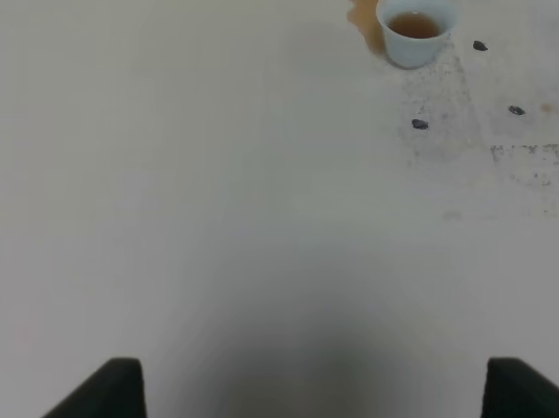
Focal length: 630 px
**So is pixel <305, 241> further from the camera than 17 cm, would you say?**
yes

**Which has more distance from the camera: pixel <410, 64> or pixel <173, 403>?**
pixel <410, 64>

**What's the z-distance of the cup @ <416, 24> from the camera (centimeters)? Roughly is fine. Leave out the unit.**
47

